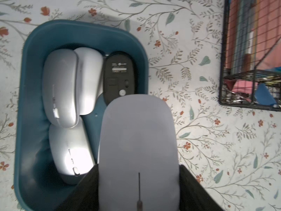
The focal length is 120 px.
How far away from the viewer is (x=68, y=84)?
163 mm

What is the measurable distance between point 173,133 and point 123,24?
9.05 inches

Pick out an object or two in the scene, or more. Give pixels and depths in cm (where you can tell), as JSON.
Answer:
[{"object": "storage box", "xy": [22, 131], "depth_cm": 14.8}, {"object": "wire basket", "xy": [267, 102]}, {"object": "table", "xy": [232, 149], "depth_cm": 28.2}, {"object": "mouse", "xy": [138, 139], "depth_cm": 8.3}]

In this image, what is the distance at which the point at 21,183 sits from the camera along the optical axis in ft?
0.485

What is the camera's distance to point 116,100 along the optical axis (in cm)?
9.5

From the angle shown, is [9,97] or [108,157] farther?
[9,97]

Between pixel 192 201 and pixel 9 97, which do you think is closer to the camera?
pixel 192 201

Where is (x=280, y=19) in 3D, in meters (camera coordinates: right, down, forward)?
(0.280, -0.161, 0.232)

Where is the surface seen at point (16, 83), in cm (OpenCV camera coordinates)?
(-21.1, -3.6, 20.1)

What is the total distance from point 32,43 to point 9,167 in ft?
0.638

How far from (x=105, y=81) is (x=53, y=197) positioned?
0.170 metres

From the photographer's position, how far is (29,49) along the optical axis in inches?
5.88

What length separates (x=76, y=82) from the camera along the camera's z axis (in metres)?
0.165

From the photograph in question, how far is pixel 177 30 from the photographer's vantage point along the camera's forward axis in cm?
25.3

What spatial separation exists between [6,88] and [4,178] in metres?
0.140

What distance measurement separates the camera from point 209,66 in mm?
269

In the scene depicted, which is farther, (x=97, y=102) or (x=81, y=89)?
(x=97, y=102)

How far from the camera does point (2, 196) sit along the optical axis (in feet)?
0.652
